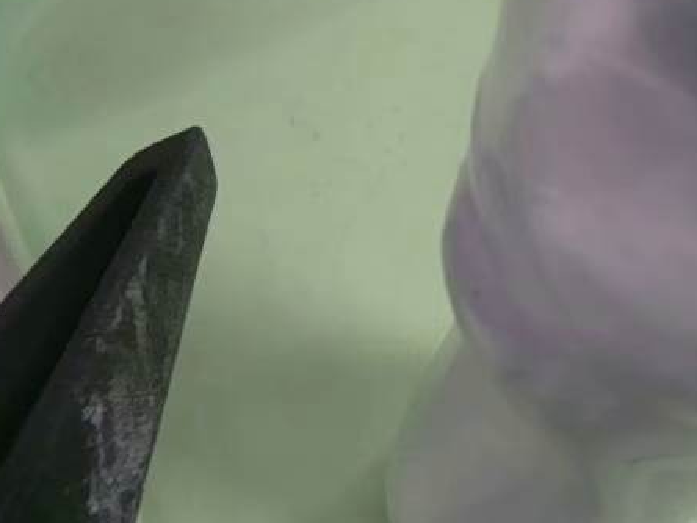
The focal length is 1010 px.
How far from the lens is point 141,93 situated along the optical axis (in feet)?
0.69

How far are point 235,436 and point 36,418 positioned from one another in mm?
98

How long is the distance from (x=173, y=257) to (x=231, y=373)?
0.244 feet

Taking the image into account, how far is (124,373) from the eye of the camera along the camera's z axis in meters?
0.10

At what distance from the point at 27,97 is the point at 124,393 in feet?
0.41

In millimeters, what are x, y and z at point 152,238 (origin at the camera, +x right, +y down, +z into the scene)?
(-19, -2, 106)

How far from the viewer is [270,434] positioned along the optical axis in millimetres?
179

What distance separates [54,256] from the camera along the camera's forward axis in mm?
102

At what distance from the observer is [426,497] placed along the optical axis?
0.15m

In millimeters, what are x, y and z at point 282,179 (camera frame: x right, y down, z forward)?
(-12, -16, 200)

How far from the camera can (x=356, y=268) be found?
0.19 m

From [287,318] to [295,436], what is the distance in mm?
22

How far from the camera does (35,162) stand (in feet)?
0.66

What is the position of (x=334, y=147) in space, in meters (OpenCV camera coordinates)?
(-0.002, -0.023, 0.203)

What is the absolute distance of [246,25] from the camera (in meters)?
0.22

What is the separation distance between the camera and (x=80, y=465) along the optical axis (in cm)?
8.8

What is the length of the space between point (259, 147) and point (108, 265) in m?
0.10

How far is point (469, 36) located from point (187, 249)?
0.12 m
